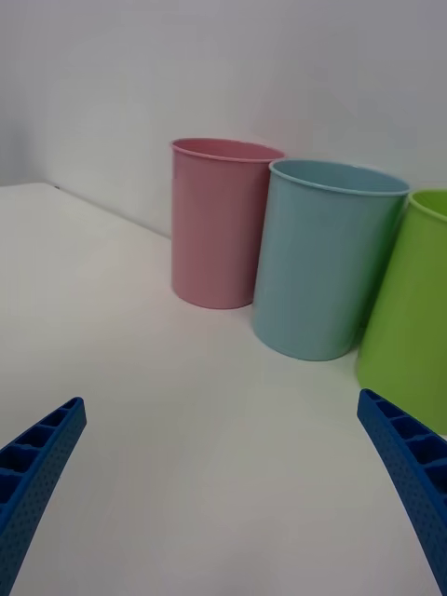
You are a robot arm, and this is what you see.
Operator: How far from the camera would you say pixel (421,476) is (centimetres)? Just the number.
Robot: 9.5
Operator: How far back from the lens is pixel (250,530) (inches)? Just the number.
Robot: 11.3
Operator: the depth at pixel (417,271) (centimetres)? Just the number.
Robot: 34.6
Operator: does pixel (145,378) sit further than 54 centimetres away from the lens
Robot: No
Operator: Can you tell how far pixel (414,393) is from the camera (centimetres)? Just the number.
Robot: 38.3
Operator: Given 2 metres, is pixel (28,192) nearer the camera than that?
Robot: Yes
